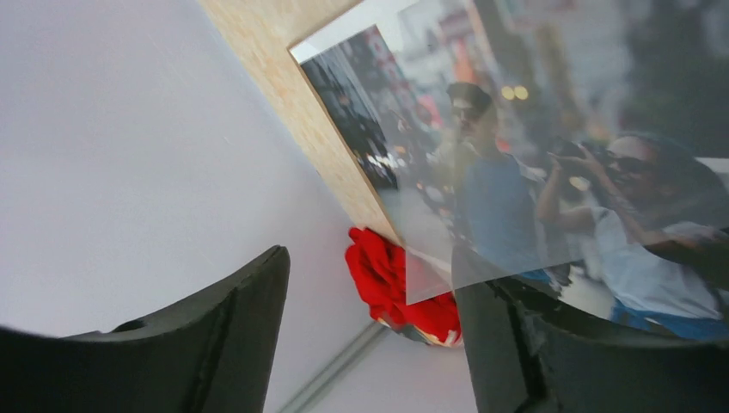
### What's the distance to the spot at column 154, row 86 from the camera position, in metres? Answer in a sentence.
Along the camera's viewing axis, the spot at column 154, row 86 is 0.571 metres out.

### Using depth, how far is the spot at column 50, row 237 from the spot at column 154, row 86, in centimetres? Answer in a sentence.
A straight line from the spot at column 50, row 237 to the spot at column 154, row 86 would be 26.4 centimetres long.

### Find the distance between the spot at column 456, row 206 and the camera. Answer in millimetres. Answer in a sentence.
The distance from the camera to the spot at column 456, row 206 is 344 millimetres.

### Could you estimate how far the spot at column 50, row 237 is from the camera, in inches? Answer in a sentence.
From the viewpoint of this photo, the spot at column 50, row 237 is 20.6 inches away.

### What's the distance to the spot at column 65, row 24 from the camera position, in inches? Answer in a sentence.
The distance between the lens and the spot at column 65, row 24 is 20.6 inches.

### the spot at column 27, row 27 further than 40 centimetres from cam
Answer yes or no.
yes

